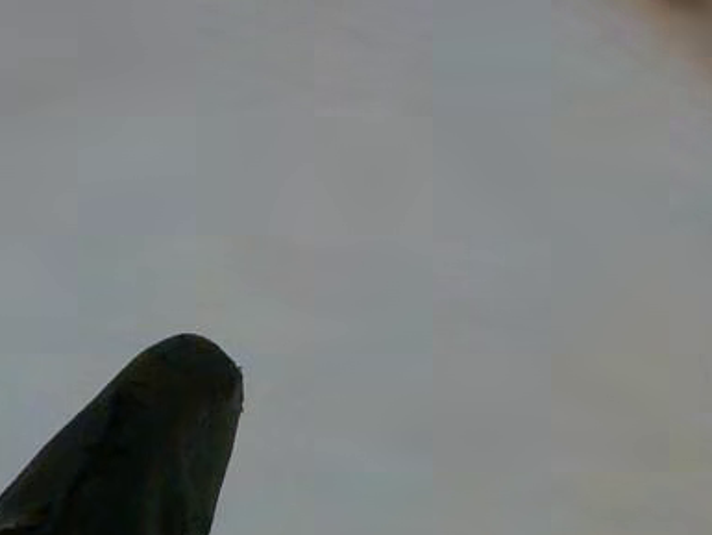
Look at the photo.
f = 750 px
**Question:** Distance of point (465, 100) from the lens?
A) 67.3 centimeters
B) 18.6 centimeters
C) 35.4 centimeters
D) 128.1 centimeters
**Answer:** C)

**Question:** For my depth test, please say which of point (429, 87) and point (607, 348) is the farther object.
A) point (607, 348)
B) point (429, 87)
**Answer:** B)

**Question:** Tell me the distance from the viewpoint to point (324, 91).
A) 173.8 centimeters
B) 80.1 centimeters
C) 36.9 centimeters
D) 17.0 centimeters
**Answer:** C)

